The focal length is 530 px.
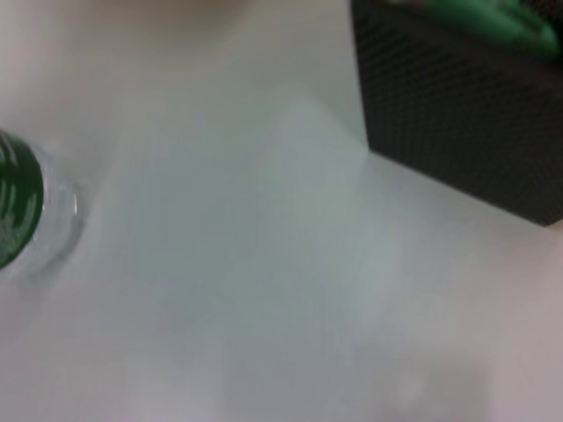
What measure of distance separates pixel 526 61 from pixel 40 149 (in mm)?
191

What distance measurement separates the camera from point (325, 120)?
8.45 inches

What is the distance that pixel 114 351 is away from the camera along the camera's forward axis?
21.5cm

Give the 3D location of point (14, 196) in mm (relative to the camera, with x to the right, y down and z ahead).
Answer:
(-96, -6, 188)

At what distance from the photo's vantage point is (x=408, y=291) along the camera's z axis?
19.6cm

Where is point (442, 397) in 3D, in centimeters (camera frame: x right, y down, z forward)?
(5.4, 6.5, 18.7)

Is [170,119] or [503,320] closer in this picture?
[503,320]

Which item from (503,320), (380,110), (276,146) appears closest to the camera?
(380,110)

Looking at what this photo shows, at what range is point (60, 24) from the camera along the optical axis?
0.815 feet

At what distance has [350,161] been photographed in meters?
0.21

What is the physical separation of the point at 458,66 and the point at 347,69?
10.8 centimetres

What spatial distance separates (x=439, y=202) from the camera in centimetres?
20.0

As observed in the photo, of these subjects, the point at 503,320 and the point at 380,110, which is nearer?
the point at 380,110

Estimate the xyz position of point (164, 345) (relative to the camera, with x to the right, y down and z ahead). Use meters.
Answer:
(-0.048, 0.052, 0.211)

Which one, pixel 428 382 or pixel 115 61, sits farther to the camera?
pixel 115 61

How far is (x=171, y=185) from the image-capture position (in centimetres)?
22.3

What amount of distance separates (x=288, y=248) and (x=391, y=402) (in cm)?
6.7

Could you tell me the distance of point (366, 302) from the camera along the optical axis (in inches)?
7.80

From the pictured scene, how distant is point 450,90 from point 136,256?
146mm

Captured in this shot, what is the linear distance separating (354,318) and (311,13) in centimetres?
12.6

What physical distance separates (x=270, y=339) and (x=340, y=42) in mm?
123

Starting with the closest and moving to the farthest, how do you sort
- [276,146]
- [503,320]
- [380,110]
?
[380,110]
[503,320]
[276,146]

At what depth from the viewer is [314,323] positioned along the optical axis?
0.20 m
